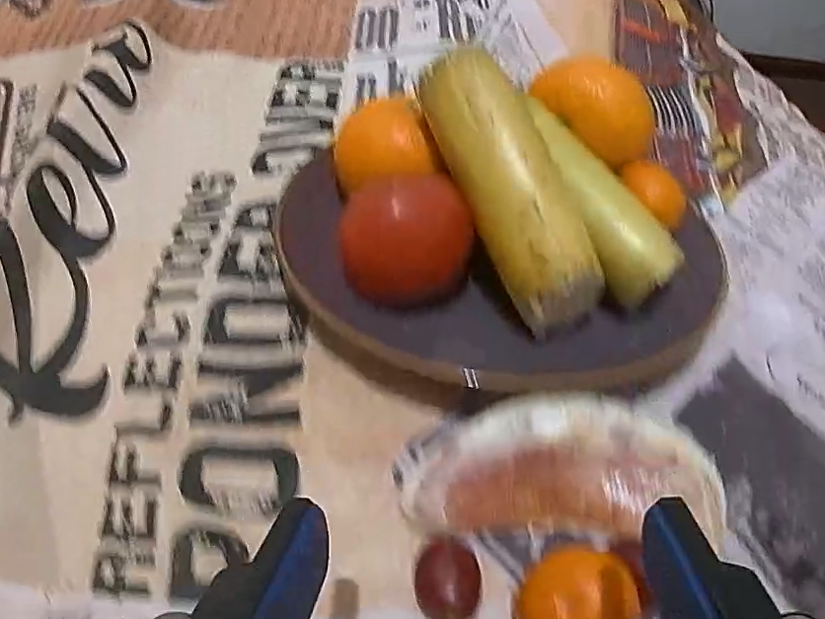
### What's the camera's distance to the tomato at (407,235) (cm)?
About 20.5 cm

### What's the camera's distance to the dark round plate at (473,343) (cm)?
About 21.8 cm

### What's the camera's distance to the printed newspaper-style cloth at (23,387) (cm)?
About 18.6 cm

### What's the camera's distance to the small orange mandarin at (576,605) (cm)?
About 15.2 cm

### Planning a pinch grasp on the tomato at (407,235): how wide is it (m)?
About 0.048 m

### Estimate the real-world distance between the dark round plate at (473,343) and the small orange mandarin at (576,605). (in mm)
About 102 mm

